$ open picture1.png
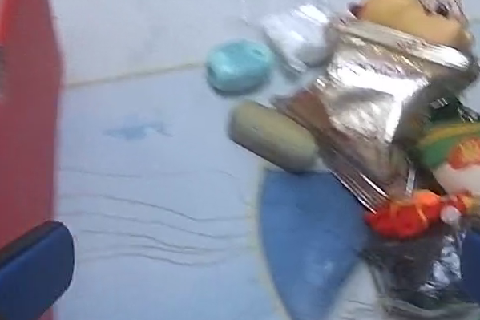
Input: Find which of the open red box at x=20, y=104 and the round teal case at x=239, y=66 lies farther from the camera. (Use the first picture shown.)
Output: The round teal case.
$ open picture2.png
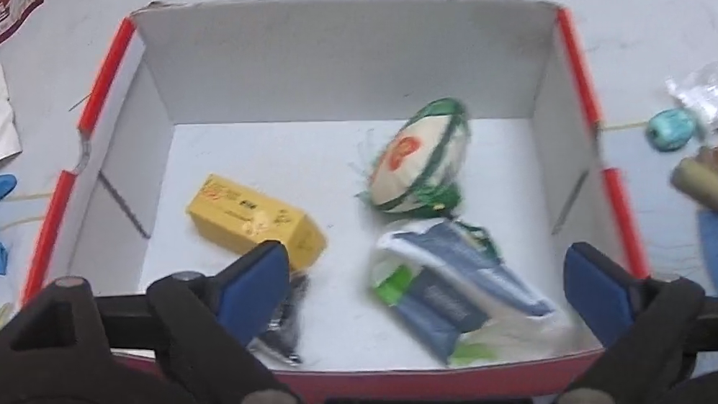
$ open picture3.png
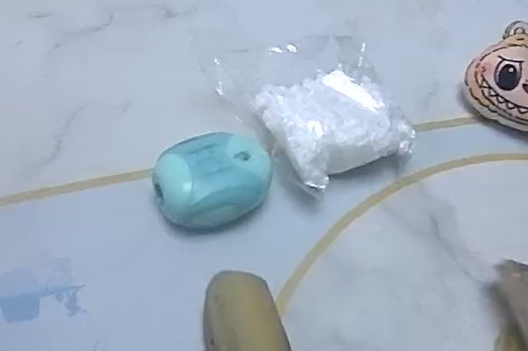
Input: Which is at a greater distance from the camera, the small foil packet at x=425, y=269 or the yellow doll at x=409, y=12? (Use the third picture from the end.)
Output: The yellow doll.
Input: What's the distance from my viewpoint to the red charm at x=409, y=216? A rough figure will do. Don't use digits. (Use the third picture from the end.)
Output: Twenty-seven centimetres.
